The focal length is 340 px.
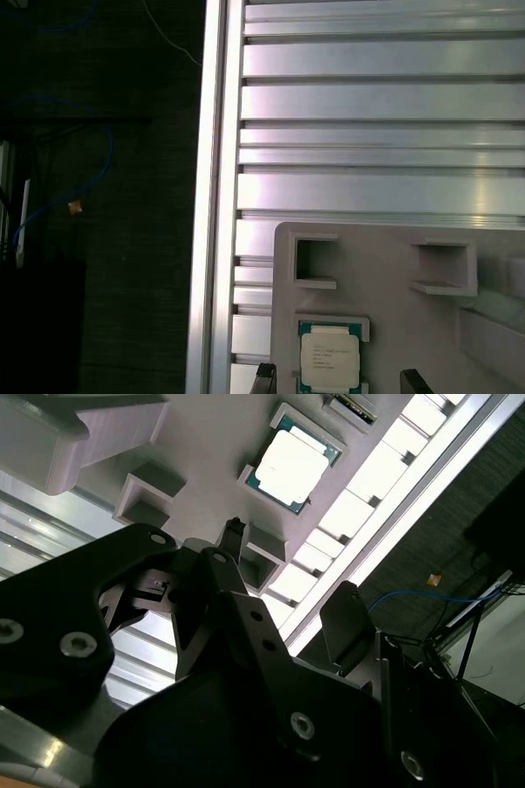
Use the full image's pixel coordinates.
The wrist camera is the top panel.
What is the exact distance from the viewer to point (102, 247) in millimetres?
1148

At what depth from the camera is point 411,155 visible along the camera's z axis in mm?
285

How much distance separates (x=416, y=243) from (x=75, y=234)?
1176 mm

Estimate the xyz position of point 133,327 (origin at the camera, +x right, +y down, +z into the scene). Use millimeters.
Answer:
(-417, 421, 1105)

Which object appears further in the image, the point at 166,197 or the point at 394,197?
the point at 166,197

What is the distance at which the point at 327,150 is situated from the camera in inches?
11.57

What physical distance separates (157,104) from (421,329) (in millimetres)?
1136

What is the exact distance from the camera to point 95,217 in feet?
3.817

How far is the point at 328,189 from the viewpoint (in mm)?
289

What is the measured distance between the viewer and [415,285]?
25.6 centimetres

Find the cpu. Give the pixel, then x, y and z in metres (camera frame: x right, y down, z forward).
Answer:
(329, 357), at (0.050, 0.120, 0.254)

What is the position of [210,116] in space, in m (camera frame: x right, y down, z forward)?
(-0.047, -0.072, 0.307)

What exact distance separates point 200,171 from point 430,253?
0.200 metres

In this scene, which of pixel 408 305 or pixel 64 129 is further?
pixel 64 129

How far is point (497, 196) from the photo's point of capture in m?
0.275

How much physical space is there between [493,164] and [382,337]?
0.549 feet

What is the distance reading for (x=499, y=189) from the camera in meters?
0.275

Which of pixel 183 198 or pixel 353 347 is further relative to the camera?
pixel 183 198
